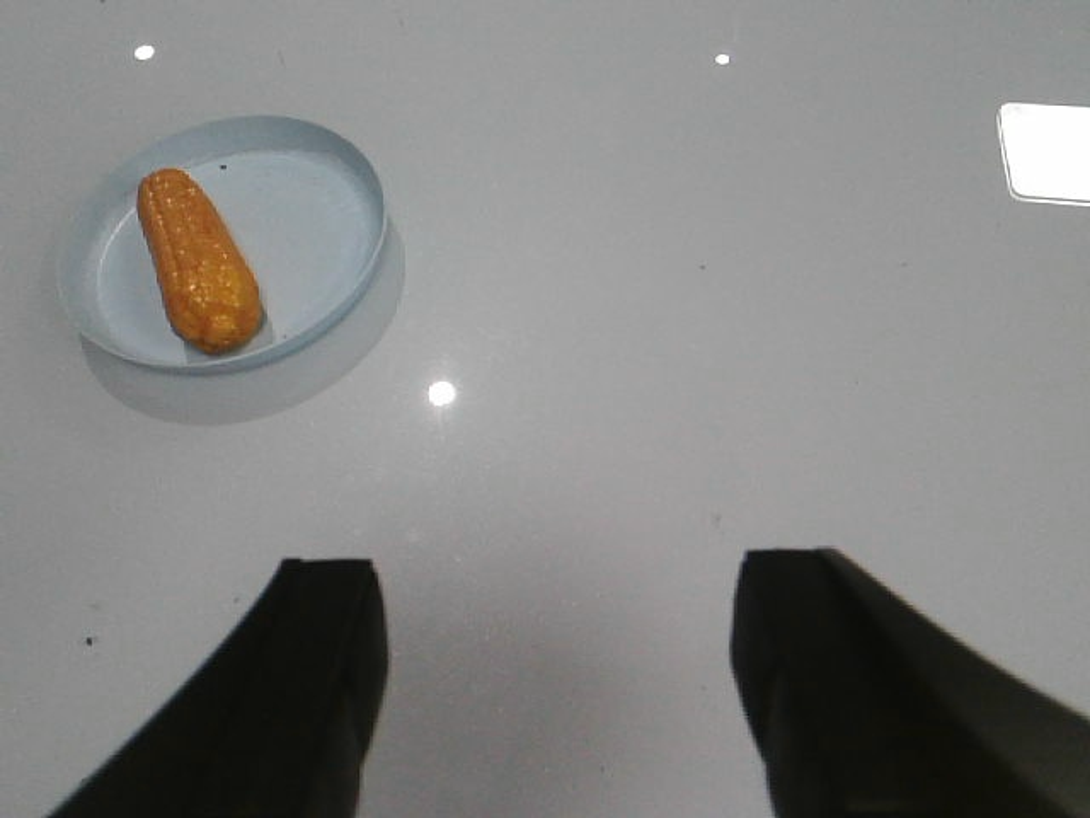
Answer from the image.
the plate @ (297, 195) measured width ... 179 mm
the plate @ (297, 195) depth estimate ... 511 mm
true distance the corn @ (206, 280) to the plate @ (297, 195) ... 109 mm
